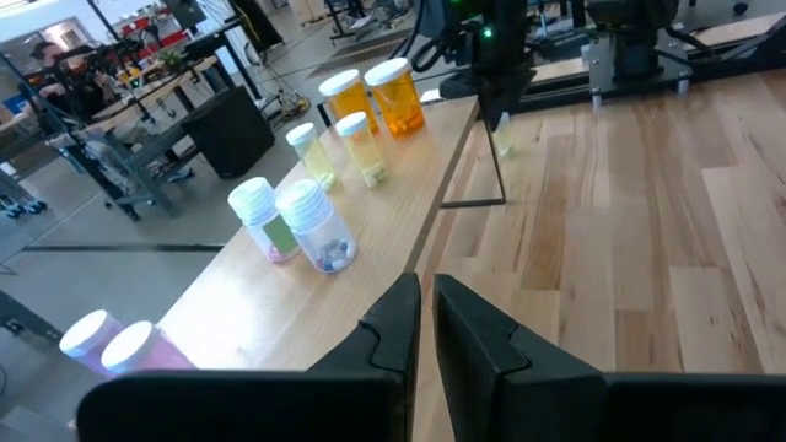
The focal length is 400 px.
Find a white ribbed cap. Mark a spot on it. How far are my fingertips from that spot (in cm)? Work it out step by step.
Where the fingertips would meet: pixel (432, 293), depth: about 11.0 cm
White ribbed cap: pixel (303, 204), depth: about 25.1 cm
Forward = object depth - fingertip depth = 25.1 - 11.0 = 14.1 cm
Right of the fingertips: about -6.8 cm
Down from the fingertips: about -3.1 cm
Distance = sqrt(forward^2 + right^2 + down^2) = sqrt(14.1^2 + (-6.8)^2 + (-3.1)^2) = 16.0 cm
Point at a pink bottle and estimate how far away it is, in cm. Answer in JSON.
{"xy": [91, 333], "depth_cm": 21.3}
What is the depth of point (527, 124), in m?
0.619
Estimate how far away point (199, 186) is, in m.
3.232
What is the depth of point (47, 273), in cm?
298.9
